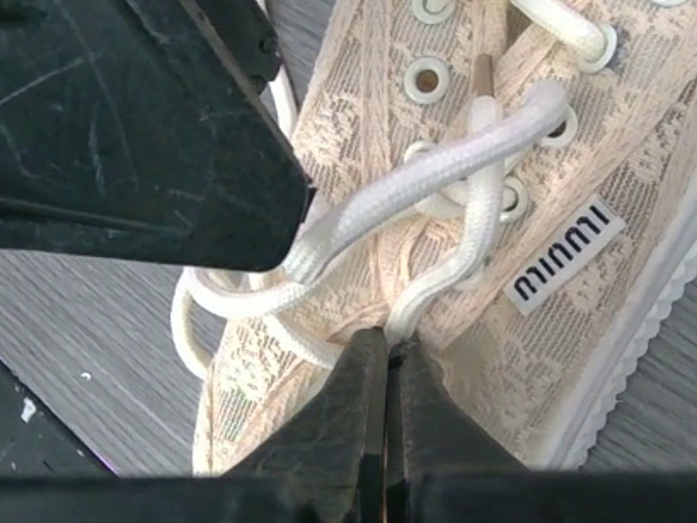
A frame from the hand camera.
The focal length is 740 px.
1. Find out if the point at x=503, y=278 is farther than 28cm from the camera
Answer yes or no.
no
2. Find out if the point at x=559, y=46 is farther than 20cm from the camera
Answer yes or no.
no
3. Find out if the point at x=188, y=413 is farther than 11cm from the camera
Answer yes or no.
yes
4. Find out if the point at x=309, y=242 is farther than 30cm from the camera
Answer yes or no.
no
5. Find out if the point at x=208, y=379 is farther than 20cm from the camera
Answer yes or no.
no
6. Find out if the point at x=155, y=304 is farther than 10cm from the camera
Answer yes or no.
yes
